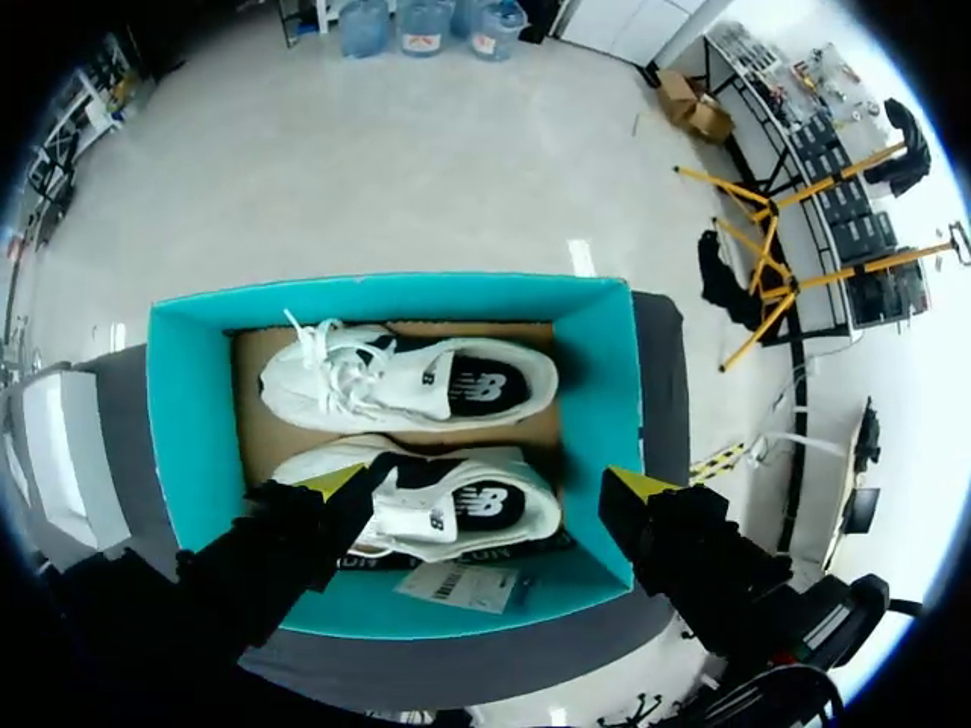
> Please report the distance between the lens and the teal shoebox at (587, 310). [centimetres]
approx. 29.7 centimetres
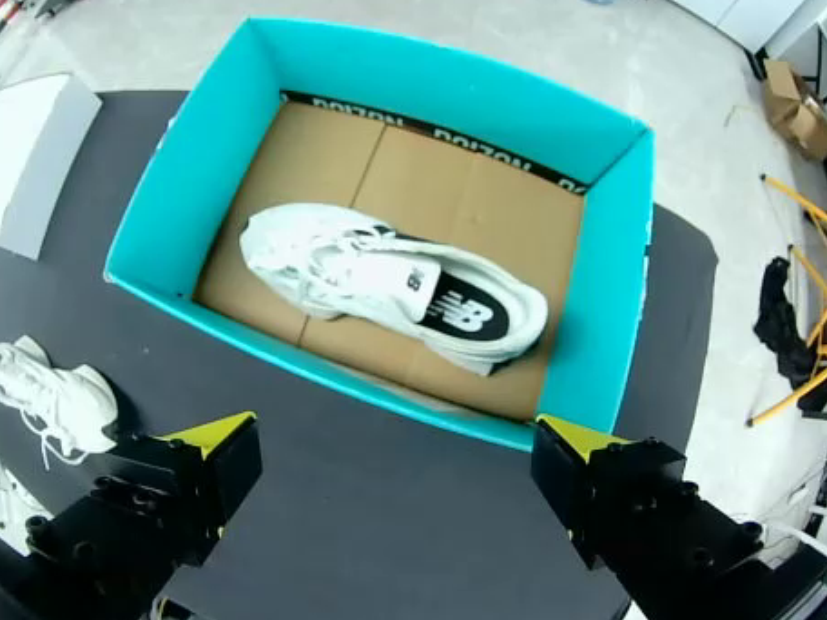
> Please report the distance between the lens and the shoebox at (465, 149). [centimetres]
approx. 42.0 centimetres
